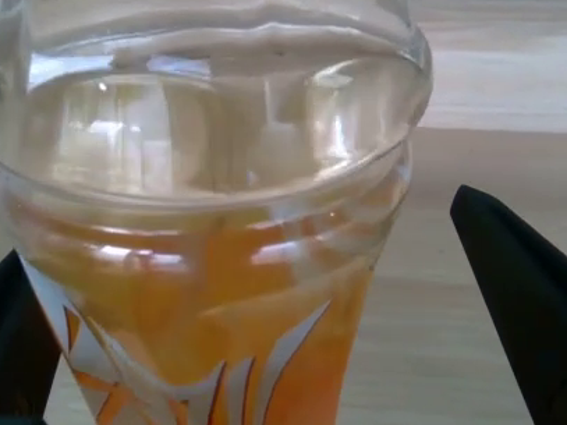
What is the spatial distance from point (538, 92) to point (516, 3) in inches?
3.31

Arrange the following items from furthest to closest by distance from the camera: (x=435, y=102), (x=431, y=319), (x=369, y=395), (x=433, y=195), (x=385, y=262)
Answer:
(x=435, y=102) > (x=433, y=195) > (x=385, y=262) > (x=431, y=319) > (x=369, y=395)

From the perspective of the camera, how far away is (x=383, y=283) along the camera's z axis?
27.9 cm

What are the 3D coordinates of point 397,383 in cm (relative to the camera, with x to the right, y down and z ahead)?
(5.5, 8.3, 22.5)

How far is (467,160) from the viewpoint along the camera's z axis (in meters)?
0.400

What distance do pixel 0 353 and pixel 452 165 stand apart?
37.7cm

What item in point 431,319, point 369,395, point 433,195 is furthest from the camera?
point 433,195

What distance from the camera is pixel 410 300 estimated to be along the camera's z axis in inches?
10.62

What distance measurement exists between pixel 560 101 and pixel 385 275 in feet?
0.885

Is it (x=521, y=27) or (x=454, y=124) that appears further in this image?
(x=454, y=124)

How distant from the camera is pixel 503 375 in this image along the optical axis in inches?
9.16

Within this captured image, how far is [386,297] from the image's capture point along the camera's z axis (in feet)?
0.885

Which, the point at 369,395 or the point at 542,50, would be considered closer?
the point at 369,395

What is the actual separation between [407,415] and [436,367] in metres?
0.034

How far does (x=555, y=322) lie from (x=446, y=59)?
36.7 centimetres

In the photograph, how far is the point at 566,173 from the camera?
1.269 ft

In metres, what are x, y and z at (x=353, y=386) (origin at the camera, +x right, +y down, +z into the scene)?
(0.033, 0.084, 0.221)

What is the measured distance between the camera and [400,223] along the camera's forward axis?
0.327m

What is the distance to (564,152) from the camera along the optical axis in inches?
16.30

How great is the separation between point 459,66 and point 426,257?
0.201 metres

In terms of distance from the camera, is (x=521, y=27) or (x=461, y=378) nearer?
(x=461, y=378)

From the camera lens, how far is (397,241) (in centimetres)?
31.1

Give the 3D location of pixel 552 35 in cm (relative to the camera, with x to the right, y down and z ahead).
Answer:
(21.9, -14.4, 39.5)
